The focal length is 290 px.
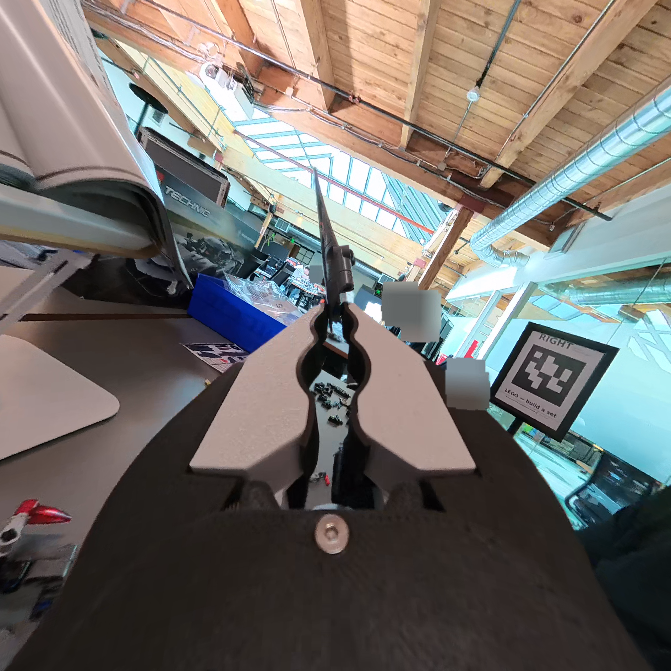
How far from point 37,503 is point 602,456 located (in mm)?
3392

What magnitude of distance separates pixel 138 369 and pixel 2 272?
28.4cm

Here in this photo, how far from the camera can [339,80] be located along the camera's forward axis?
12.552 feet

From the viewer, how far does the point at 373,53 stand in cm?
313.9

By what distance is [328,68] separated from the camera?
3619mm

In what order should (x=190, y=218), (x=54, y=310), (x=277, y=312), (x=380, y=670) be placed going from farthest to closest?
1. (x=277, y=312)
2. (x=190, y=218)
3. (x=54, y=310)
4. (x=380, y=670)

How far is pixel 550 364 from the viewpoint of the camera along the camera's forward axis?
920 millimetres

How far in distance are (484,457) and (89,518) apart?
0.26m

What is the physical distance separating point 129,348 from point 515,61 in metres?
3.69

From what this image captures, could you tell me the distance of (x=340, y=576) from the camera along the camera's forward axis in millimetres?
44

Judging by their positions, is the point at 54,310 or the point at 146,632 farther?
the point at 54,310

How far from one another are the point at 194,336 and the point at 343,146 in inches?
182.16

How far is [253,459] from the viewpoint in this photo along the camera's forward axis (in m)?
0.07

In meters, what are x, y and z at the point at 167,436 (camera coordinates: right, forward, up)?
(-0.041, 0.070, -0.025)

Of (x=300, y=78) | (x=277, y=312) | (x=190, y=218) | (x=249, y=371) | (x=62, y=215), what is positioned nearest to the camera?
(x=249, y=371)

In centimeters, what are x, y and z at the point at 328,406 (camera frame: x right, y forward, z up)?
(-1.7, 59.5, -14.8)

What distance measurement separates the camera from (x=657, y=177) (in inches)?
103.65

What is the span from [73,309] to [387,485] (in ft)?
1.84

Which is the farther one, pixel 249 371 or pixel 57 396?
pixel 57 396

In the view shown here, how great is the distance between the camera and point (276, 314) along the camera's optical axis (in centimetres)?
70.7

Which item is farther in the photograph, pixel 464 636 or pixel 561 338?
pixel 561 338

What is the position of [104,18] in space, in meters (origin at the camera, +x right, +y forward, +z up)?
(-3.595, 4.404, 4.928)

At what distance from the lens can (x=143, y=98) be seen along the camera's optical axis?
3.25 meters
